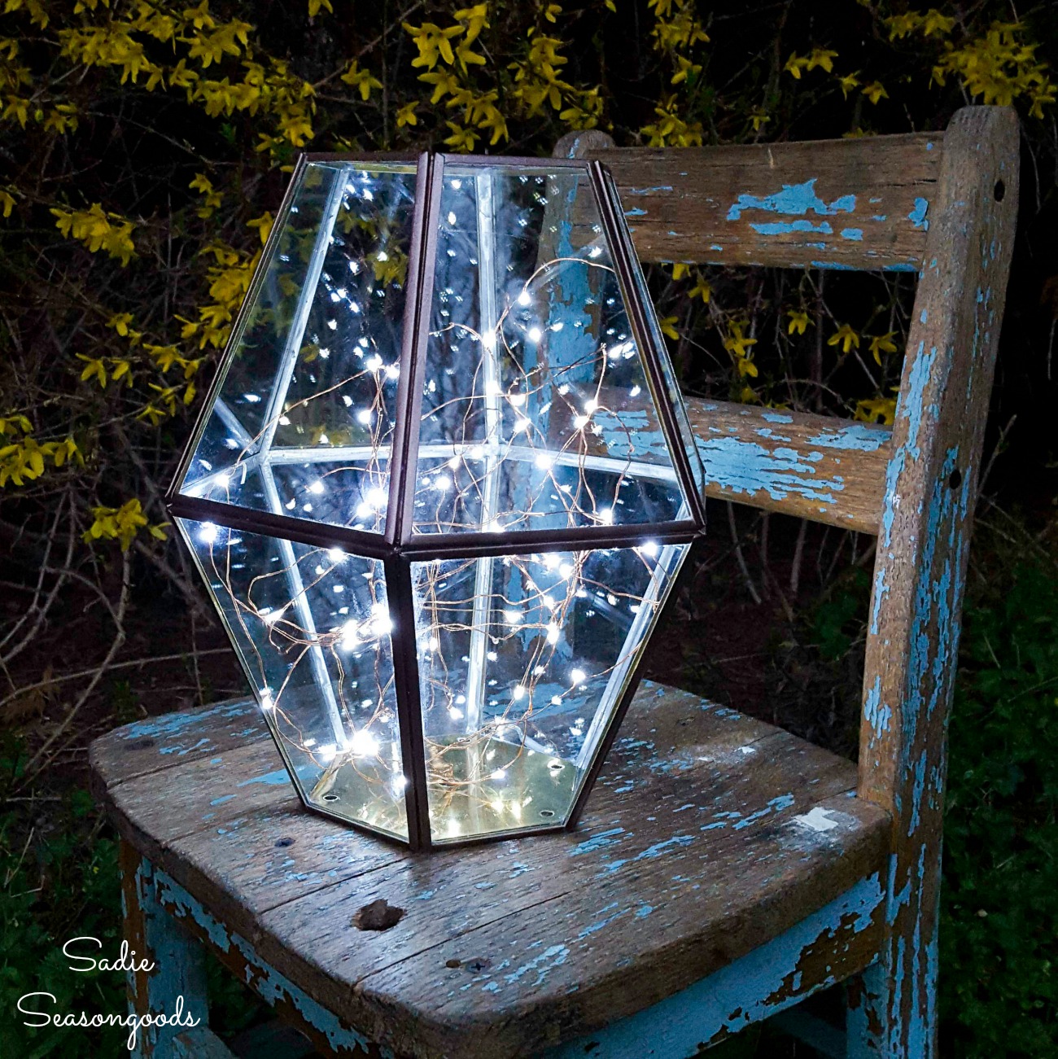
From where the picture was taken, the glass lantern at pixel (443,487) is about 0.801 m away.
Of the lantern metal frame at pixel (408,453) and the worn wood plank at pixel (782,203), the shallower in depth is the lantern metal frame.
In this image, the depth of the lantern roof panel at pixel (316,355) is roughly 0.737 m.
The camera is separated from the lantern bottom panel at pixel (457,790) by 0.773 m.
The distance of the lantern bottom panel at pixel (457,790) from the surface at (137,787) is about 0.155 m.
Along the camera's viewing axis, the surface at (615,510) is 0.757 m out.
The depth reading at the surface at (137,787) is 0.810 m.
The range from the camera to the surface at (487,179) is 0.710 m.
